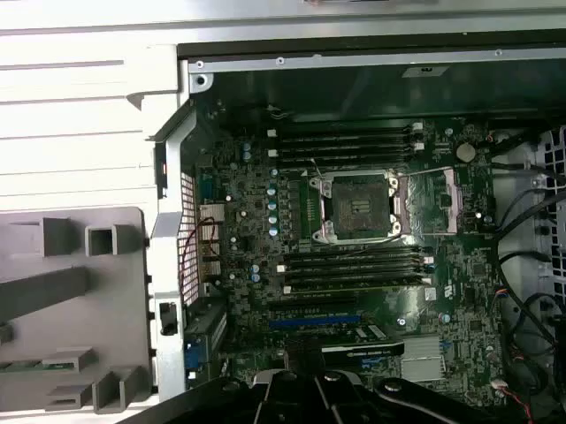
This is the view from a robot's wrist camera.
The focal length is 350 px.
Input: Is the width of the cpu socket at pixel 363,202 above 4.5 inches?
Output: No.
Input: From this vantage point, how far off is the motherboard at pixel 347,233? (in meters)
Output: 0.362
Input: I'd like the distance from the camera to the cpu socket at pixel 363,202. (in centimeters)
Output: 36.2
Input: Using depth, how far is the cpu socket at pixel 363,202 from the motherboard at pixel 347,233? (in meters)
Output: 0.036
